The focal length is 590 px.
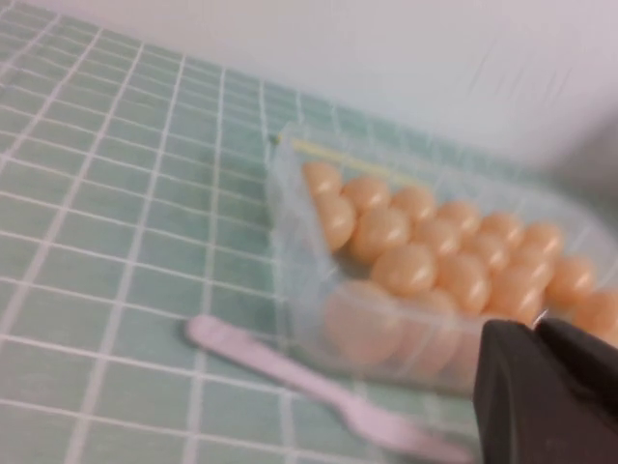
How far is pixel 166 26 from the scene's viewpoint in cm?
74.4

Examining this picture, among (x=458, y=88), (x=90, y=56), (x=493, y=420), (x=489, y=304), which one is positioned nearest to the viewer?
(x=493, y=420)

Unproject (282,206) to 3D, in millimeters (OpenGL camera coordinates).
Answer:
(-21, 23, -427)

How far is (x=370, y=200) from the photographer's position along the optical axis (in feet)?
1.546

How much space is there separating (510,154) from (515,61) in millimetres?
136

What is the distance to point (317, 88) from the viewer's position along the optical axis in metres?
0.797

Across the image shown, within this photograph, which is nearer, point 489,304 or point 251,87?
point 489,304

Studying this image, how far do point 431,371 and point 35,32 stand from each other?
0.575m

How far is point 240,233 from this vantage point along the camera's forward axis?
438 mm

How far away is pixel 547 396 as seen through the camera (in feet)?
0.268

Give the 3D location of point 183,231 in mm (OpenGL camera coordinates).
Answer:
(-90, 4, -414)

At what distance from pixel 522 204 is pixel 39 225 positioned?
42.0 centimetres

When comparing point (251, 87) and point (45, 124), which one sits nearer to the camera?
point (45, 124)

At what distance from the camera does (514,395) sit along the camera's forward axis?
0.293 ft

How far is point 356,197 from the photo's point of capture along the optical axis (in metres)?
0.474

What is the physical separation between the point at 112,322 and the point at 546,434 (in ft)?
0.921

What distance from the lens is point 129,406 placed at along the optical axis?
0.902ft

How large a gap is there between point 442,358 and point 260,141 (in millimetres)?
335

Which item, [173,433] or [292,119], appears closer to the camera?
[173,433]

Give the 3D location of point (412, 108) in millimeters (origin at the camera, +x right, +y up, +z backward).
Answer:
(142, 180, -822)

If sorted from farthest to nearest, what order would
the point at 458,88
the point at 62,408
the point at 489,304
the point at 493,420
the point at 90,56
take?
the point at 458,88 > the point at 90,56 > the point at 489,304 > the point at 62,408 > the point at 493,420

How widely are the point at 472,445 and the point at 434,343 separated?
2.46 inches

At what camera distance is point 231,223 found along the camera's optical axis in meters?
0.444
